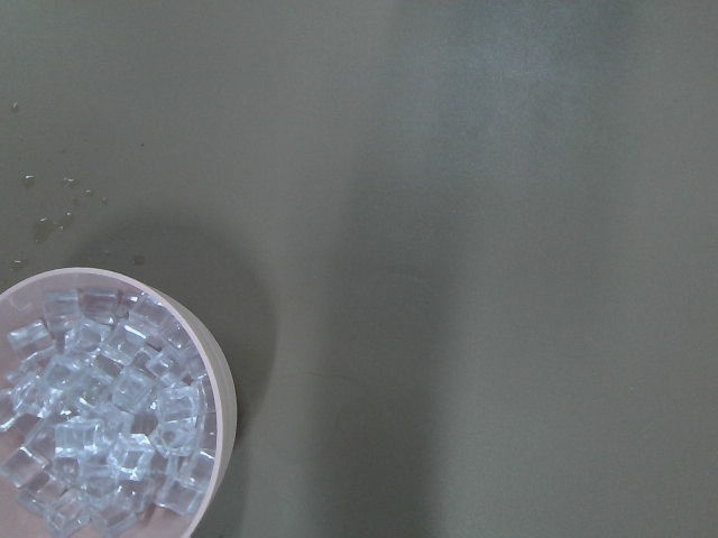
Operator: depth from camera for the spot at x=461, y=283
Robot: Roughly 0.381 m.
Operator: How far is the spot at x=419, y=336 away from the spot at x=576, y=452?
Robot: Looks like 0.133 m.
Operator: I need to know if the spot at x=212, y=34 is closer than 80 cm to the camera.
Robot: Yes.
